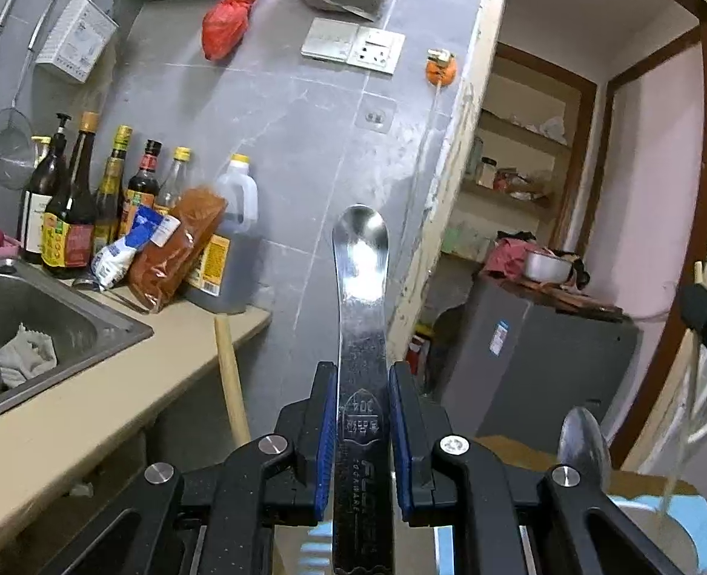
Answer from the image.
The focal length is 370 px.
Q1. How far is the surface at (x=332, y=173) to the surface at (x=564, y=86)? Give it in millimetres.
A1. Roughly 1831 millimetres in a straight line.

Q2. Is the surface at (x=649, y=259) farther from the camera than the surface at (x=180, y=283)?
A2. yep

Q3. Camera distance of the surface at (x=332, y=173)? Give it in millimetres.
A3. Its depth is about 610 millimetres.

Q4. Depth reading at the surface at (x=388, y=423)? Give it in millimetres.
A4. Looks like 106 millimetres.

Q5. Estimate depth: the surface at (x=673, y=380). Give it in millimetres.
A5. Looks like 632 millimetres.

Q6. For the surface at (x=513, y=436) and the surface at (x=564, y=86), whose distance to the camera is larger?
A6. The surface at (x=564, y=86) is farther.

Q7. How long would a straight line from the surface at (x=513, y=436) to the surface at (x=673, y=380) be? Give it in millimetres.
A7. 546 millimetres

